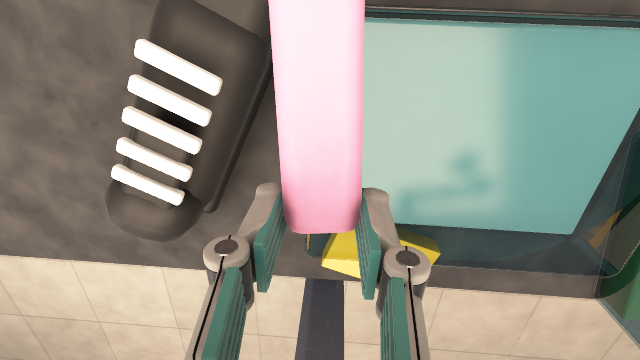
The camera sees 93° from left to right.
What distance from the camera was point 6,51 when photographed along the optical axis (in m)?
0.324

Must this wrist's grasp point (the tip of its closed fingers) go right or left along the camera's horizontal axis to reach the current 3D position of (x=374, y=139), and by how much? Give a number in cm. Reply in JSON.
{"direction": "right", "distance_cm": 5.3}

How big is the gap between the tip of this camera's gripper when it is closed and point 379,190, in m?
0.031

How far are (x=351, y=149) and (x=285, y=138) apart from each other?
0.026m

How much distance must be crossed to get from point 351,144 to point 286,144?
0.084ft

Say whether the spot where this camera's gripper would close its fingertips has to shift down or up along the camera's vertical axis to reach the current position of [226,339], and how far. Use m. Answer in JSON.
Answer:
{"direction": "down", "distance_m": 0.020}

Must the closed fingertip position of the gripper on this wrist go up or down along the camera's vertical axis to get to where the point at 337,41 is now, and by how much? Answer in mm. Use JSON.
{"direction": "up", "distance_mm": 69}

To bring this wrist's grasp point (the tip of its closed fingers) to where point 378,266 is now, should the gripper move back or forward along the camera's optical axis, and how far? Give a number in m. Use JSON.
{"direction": "back", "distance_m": 0.029}

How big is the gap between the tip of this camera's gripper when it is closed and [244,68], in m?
0.160

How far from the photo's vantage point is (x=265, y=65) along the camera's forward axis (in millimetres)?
255

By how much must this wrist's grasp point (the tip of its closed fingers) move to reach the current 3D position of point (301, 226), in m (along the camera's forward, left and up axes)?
(-0.004, 0.008, 0.000)

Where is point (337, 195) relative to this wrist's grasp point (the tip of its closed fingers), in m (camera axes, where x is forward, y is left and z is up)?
(-0.009, -0.007, 0.013)

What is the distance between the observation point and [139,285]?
154.6 cm

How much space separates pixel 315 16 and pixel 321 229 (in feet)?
0.270

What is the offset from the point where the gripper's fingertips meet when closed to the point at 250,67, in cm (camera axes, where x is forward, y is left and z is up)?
(10.6, 5.5, 10.9)

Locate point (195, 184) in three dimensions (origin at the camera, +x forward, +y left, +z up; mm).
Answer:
(289, 118, -4)

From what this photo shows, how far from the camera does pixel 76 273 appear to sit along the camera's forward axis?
1.535 m

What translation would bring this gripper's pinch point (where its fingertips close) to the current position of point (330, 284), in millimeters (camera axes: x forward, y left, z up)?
(546, -23, -213)

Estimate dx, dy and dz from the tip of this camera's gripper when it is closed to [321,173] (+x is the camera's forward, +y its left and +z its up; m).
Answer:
(-0.012, 0.000, 0.022)

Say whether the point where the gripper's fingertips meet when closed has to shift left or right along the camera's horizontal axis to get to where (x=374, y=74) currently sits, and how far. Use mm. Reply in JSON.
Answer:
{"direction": "right", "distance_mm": 48}
